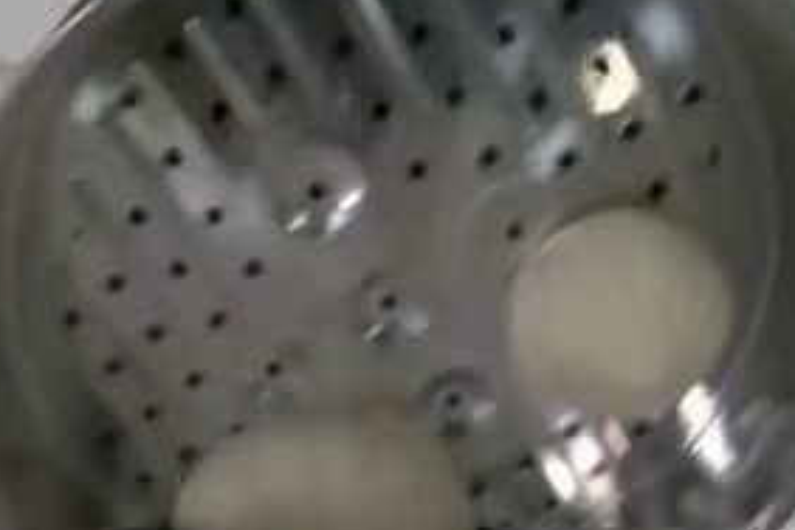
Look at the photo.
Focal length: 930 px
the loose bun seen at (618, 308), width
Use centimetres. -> about 7.6 centimetres
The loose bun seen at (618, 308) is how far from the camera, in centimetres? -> about 31.2 centimetres
